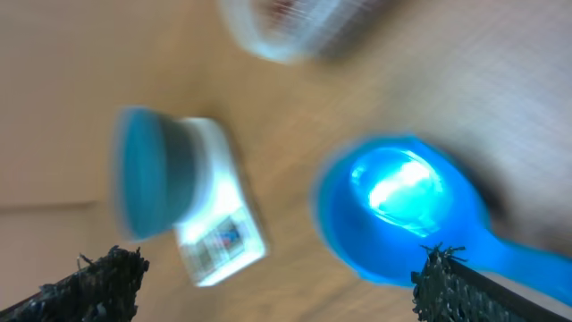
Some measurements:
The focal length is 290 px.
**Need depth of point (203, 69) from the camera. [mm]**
421 millimeters

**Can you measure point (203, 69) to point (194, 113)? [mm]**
67 millimeters

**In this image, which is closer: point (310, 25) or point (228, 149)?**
Point (310, 25)

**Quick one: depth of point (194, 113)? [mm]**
441 millimeters

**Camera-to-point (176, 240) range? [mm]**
485 millimeters

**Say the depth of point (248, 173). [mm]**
343 millimeters

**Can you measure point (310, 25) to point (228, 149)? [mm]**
213 millimeters

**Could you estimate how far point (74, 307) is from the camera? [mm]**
66 millimeters

